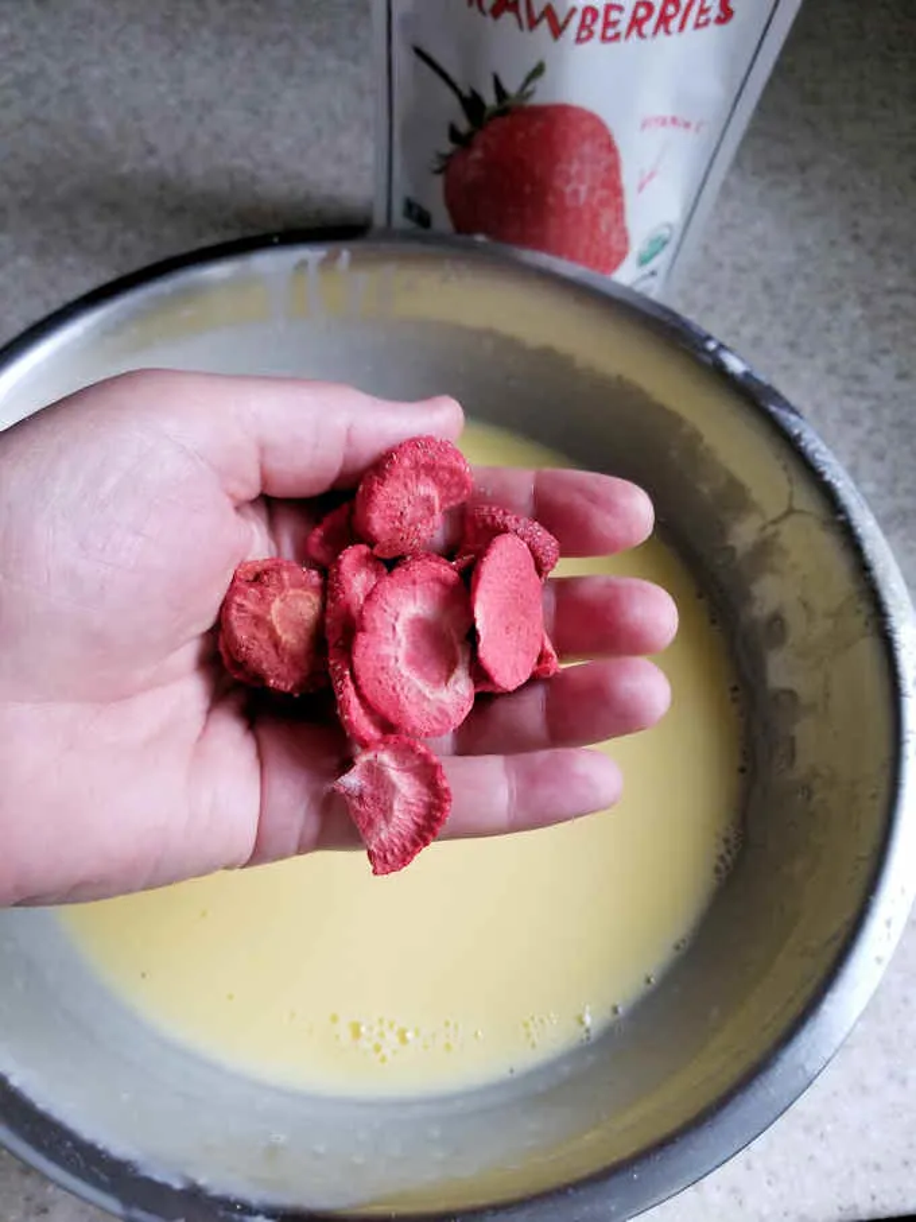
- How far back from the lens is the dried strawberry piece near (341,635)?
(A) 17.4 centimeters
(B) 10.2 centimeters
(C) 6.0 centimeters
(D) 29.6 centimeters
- (D) 29.6 centimeters
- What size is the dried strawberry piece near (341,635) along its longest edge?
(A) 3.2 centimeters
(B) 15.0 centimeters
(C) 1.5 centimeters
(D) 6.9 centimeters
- (A) 3.2 centimeters
